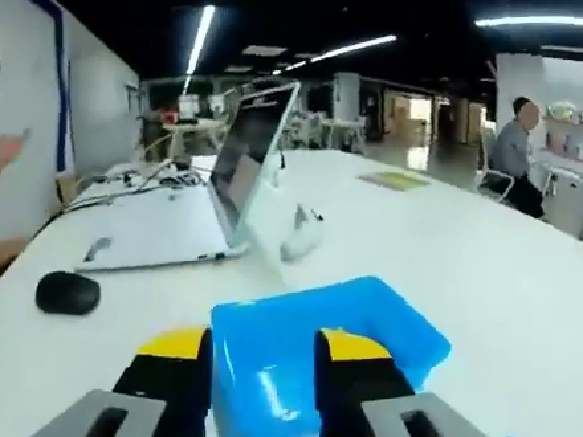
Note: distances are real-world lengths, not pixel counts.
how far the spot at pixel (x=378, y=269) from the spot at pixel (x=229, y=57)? 5632 mm
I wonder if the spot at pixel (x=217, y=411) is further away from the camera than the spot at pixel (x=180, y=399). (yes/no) yes
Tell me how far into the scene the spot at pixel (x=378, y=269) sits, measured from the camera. 388 mm
